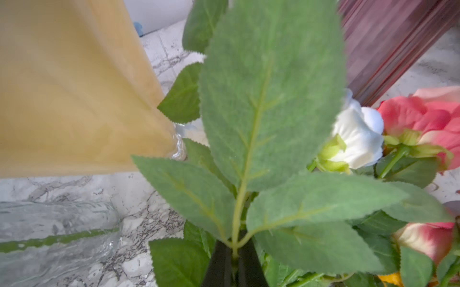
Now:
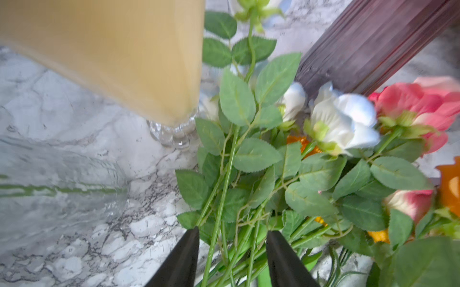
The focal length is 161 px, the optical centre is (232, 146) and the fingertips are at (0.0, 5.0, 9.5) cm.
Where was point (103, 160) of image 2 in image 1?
[95, 202]
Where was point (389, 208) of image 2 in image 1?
[399, 246]
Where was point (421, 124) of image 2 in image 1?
[429, 143]
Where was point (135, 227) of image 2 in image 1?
[127, 267]
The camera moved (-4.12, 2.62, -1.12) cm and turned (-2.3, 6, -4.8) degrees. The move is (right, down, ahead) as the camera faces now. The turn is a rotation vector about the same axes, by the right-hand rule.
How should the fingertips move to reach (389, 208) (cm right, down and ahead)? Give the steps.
Same point in image 1: (399, 246)
Lens distortion: small
Corrected for the turn = (399, 246) rotated by (2.3, -6, 4.8) degrees = (357, 240)
Parallax in x = 357 - 389 = -32 px
Pixels from centre = 357 - 232 = 125 px
Depth = (focal length · move right - pixels from centre · move ahead) / parallax = (161 · (-4.12) - 125 · (-1.12)) / (-32) = (-663.32 - (-140)) / (-32) = -523.32 / (-32) = 16.4 cm
Right of the camera ≈ 16.0 cm
Down from the camera ≈ 5.9 cm
Offset = (right, down, depth) - fingertips = (16.0, 5.9, 16.4) - (0.0, 5.0, 9.5) = (16.0, 0.9, 6.9) cm
Between the fingers? no
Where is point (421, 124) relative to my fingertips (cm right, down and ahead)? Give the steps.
Same point in image 1: (429, 143)
Lens distortion: small
Corrected for the turn = (429, 143) rotated by (2.3, -6, 4.8) degrees = (391, 151)
Parallax in x = 391 - 421 = -30 px
Pixels from centre = 391 - 232 = 159 px
Depth = (focal length · move right - pixels from centre · move ahead) / parallax = (161 · (-4.12) - 159 · (-1.12)) / (-30) = (-663.32 - (-178.08)) / (-30) = -485.24 / (-30) = 16.2 cm
Right of the camera = (x - centre x) · depth / focal length = (421 - 232) · 16.2 / 161 = 19.0 cm
Down from the camera = (y - centre y) · depth / focal length = (124 - 146) · 16.2 / 161 = -2.2 cm
Offset = (right, down, depth) - fingertips = (19.0, -2.2, 16.2) - (0.0, 5.0, 9.5) = (19.0, -7.2, 6.7) cm
Between the fingers? no
